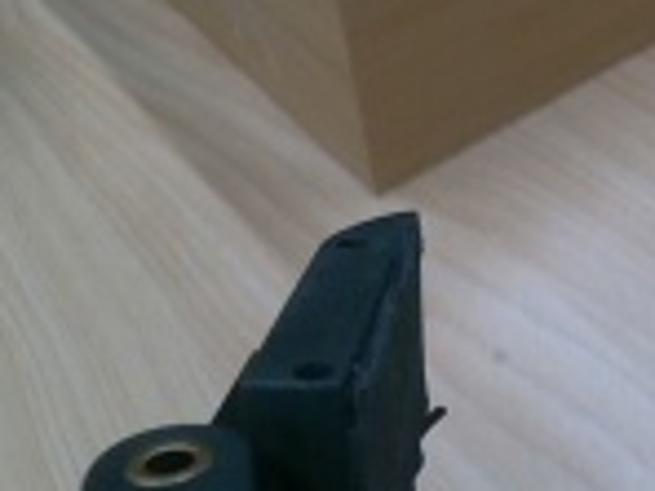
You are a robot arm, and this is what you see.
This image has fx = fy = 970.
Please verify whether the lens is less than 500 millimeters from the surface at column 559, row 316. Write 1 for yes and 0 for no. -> 1
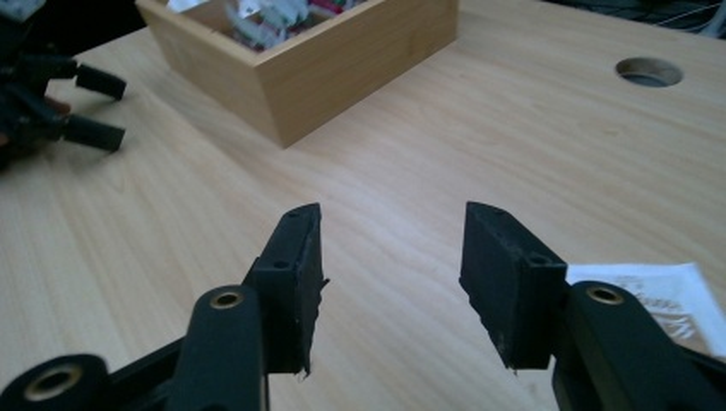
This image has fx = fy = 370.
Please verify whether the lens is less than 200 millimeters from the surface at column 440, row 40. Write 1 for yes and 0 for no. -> 0
